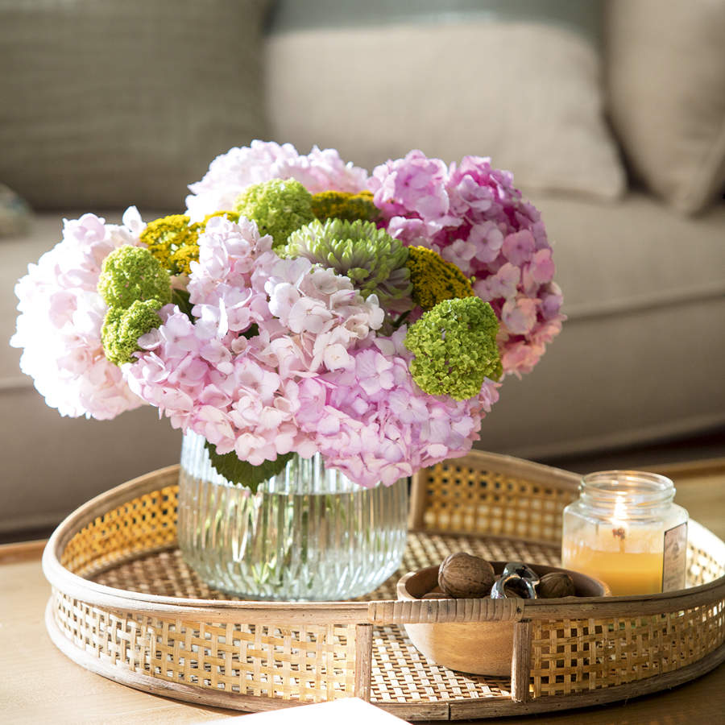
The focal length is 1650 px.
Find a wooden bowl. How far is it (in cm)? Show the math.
Pixel: (479, 634)
Edge pixels: (410, 639), (608, 595)
Span in the image = √((608 - 410)² + (639 - 595)²) = 203 px
Physical span ≈ 13.0 cm
Distance from the camera = focal length × physical span / span in the image = 1650 × 13.0 / 203 = 105.7 cm
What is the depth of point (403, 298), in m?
1.073
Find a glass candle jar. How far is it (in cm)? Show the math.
Pixel: (627, 532)
Edge pixels: (579, 490), (684, 583)
Span in the image = √((684 - 579)² + (583 - 490)²) = 140 px
Physical span ≈ 9.8 cm
Distance from the camera = focal length × physical span / span in the image = 1650 × 9.8 / 140 = 115.5 cm
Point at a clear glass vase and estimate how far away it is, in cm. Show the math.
Pixel: (288, 530)
Edge pixels: (179, 515), (404, 544)
Span in the image = √((404 - 179)² + (544 - 515)²) = 227 px
Physical span ≈ 16.0 cm
Distance from the camera = focal length × physical span / span in the image = 1650 × 16.0 / 227 = 116.3 cm
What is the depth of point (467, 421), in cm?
105.0
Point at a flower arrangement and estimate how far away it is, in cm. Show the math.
Pixel: (301, 310)
Edge pixels: (15, 334), (559, 294)
Span in the image = √((559 - 15)² + (334 - 294)²) = 545 px
Physical span ≈ 34.8 cm
Distance from the camera = focal length × physical span / span in the image = 1650 × 34.8 / 545 = 105.4 cm
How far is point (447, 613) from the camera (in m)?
1.004
